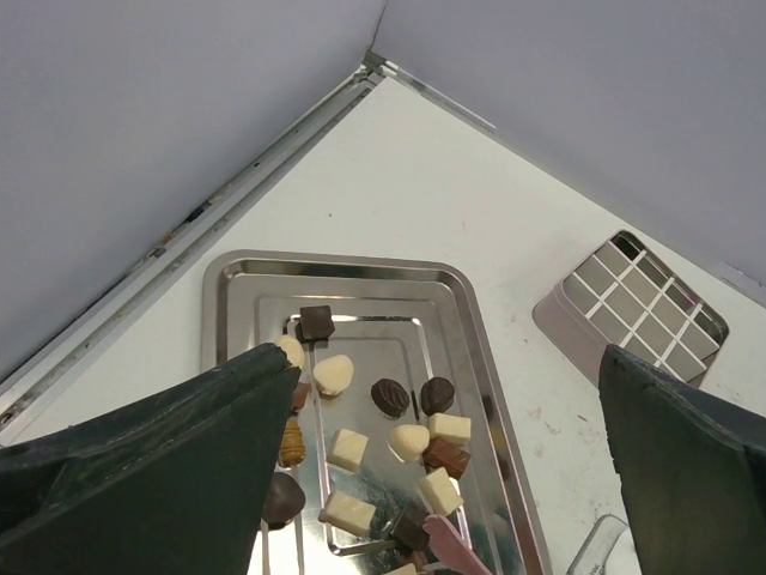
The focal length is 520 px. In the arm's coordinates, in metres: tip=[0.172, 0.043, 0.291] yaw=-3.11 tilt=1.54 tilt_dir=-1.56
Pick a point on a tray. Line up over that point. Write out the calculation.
Tray: at (347, 260)
Going straight down, the gripper lands at: (287, 546)
Offset right in the image ≈ 0.005 m
Offset up in the image ≈ 0.257 m
Image right, in the arm's axes = (cos(yaw), sin(yaw)) = (cos(-3.11), sin(-3.11)) = (-1.000, -0.032)
Image up, in the arm's axes = (-sin(yaw), cos(yaw)) = (0.032, -1.000)
Move = offset right * image right + offset up * image up = 0.005 * (-1.000, -0.032) + 0.257 * (0.032, -1.000) = (0.003, -0.257) m
Goal = tip + move = (0.172, 0.043) + (0.003, -0.257) = (0.175, -0.214) m
Distance to move = sqrt(0.003^2 + (-0.257)^2) = 0.257 m
Lined up already (within 0.02 m)? 0.257 >= 0.02, so no
